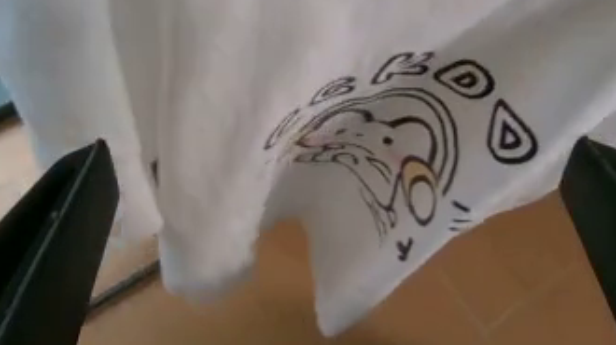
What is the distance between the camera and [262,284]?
4.246 ft

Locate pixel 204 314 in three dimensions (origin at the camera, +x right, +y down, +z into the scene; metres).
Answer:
(-0.212, 0.293, 1.256)

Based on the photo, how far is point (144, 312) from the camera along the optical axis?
124.0 cm

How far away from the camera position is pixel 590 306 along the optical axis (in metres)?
1.41

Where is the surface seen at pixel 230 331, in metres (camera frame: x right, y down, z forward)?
(-0.158, 0.327, 1.254)

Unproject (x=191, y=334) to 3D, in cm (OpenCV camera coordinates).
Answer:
(-23.6, 33.1, 123.8)

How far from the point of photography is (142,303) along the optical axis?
1.25 meters

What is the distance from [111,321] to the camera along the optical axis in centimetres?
122.3

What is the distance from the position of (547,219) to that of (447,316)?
364 mm

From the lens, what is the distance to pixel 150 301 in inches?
49.19

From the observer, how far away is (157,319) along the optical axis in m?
1.24

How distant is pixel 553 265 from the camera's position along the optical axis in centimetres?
144.5

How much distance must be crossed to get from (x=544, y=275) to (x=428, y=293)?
0.955 ft

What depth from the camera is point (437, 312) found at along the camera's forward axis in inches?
53.41
